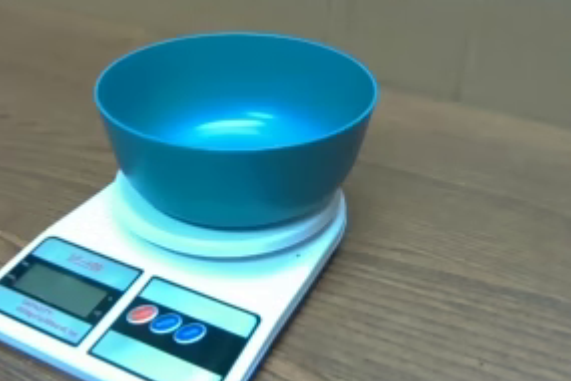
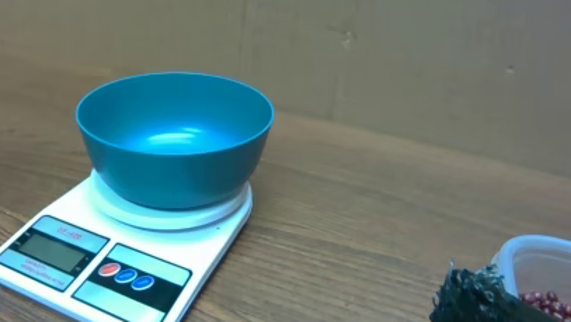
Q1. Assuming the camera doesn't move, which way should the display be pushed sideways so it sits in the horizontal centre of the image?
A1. right

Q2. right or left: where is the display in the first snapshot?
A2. left

